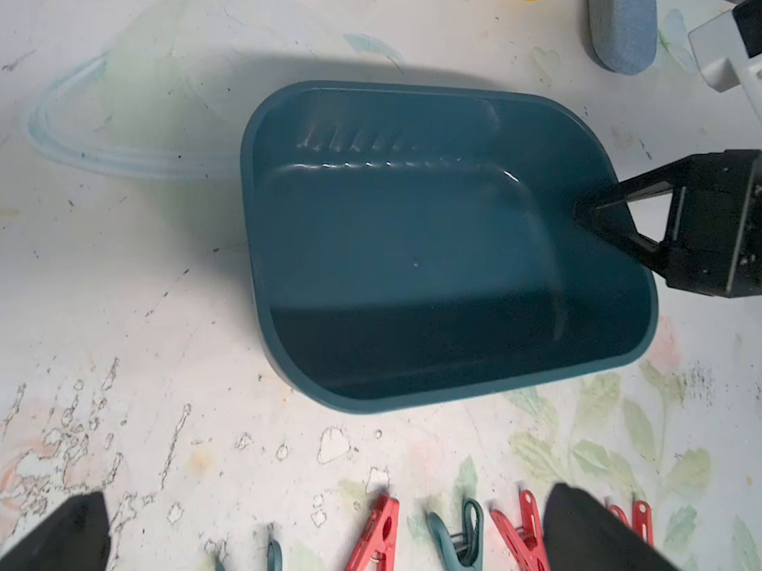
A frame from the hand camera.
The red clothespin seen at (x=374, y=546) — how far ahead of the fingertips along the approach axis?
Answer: 9.9 centimeters more.
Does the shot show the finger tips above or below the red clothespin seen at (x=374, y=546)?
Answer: The finger tips appear above the red clothespin seen at (x=374, y=546) in the shot.
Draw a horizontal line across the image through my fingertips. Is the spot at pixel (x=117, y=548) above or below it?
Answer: In the image, the spot at pixel (x=117, y=548) is below the fingertips.
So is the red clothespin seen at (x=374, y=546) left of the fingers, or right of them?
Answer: That's right.
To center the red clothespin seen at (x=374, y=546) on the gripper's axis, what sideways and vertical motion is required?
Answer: Move the gripper 2.7 centimeters right and 18.3 centimeters down.
